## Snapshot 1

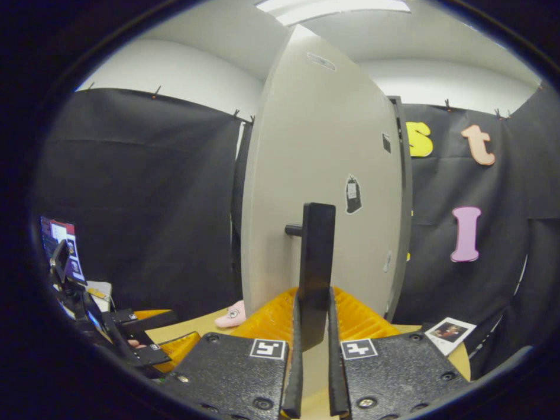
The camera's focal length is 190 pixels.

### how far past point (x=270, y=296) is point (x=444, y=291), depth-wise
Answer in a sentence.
The depth of point (x=444, y=291) exceeds that of point (x=270, y=296) by 0.413m.

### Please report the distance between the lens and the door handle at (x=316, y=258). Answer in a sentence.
The picture puts the door handle at (x=316, y=258) at a depth of 0.116m.

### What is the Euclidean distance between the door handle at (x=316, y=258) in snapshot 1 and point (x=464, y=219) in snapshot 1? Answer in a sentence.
In the real scene, the door handle at (x=316, y=258) in snapshot 1 and point (x=464, y=219) in snapshot 1 are separated by 0.900m, point to point.

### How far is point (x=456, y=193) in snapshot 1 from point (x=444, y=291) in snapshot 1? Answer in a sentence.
Point (x=456, y=193) in snapshot 1 and point (x=444, y=291) in snapshot 1 sit about 0.543m from each other.

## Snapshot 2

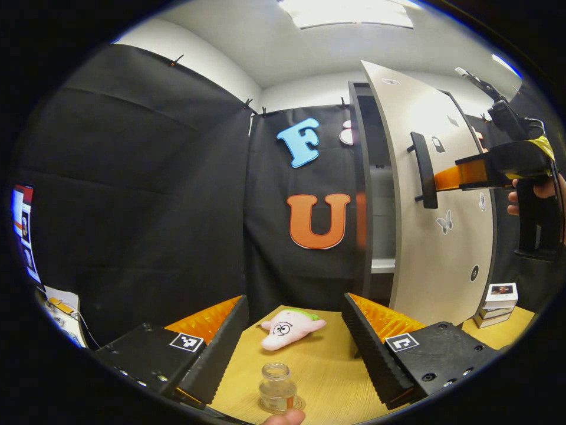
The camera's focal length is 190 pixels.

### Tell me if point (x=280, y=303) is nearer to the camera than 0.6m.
Nope

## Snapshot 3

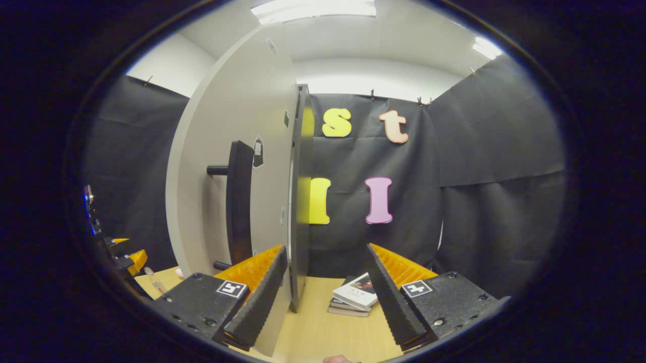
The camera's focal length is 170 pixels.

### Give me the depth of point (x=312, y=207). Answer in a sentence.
The distance between the camera and point (x=312, y=207) comes out to 0.864m.

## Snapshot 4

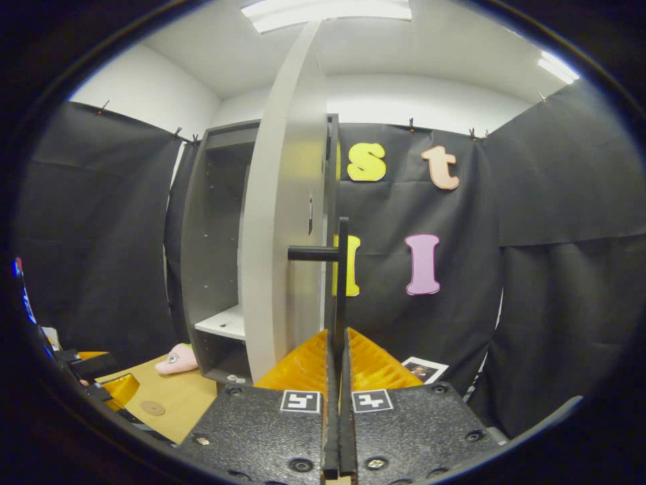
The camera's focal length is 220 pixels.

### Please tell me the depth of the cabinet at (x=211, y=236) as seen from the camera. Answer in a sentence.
The range from the camera to the cabinet at (x=211, y=236) is 0.537m.

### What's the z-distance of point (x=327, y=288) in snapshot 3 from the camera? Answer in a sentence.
Point (x=327, y=288) in snapshot 3 has a depth from the camera of 0.662m.

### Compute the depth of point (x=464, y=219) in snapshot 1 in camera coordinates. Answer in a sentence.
Looking through the camera, point (x=464, y=219) in snapshot 1 is about 0.540m away.

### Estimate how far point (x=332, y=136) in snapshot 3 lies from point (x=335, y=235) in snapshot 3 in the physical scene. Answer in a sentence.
Point (x=332, y=136) in snapshot 3 lies at a distance from point (x=335, y=235) in snapshot 3 of about 0.673m.

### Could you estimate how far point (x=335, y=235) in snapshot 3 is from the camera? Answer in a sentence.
Point (x=335, y=235) in snapshot 3 lies at roughly 0.840m from the camera.

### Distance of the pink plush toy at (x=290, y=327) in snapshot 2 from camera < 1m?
Yep

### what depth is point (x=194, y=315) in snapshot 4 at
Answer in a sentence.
The z-distance from the camera to point (x=194, y=315) in snapshot 4 is 0.452m.

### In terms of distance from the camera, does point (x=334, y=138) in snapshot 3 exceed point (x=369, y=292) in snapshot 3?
Yep

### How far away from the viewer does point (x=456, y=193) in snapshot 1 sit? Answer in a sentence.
Measured from the camera, point (x=456, y=193) in snapshot 1 is 0.582m away.

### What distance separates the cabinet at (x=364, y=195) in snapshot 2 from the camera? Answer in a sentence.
From the lens, the cabinet at (x=364, y=195) in snapshot 2 is about 0.396m away.

